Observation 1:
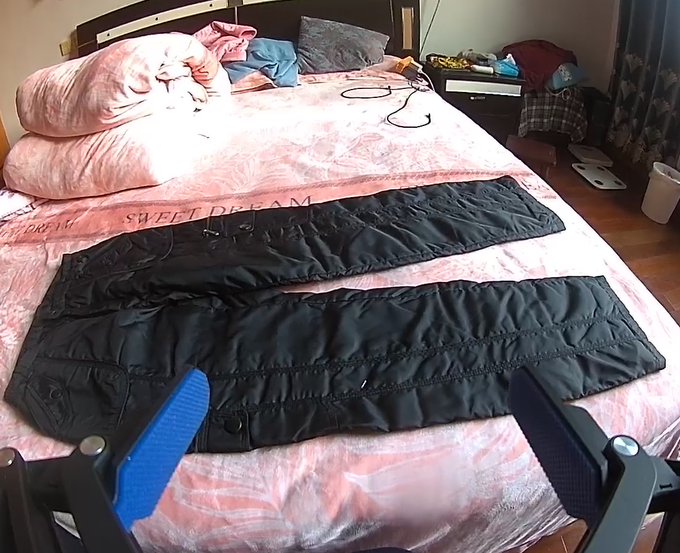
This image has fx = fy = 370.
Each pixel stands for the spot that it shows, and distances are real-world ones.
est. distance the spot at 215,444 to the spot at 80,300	35.9 centimetres
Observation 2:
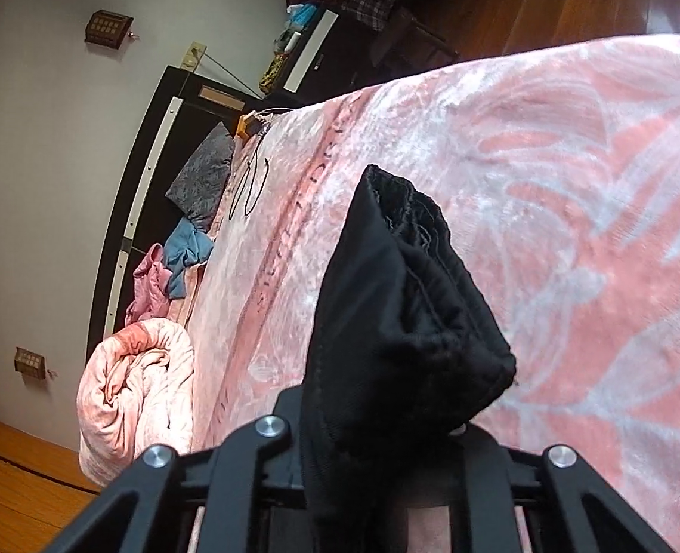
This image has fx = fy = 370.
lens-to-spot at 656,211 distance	10.7 centimetres
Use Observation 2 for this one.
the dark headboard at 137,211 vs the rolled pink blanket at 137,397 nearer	the rolled pink blanket
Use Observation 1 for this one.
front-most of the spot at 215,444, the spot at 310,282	the spot at 215,444
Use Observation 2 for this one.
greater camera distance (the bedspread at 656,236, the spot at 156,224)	the spot at 156,224
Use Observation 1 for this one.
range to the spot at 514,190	68.7 centimetres
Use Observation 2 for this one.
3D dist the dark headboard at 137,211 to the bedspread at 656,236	208.5 centimetres
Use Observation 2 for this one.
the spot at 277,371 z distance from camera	41.8 centimetres
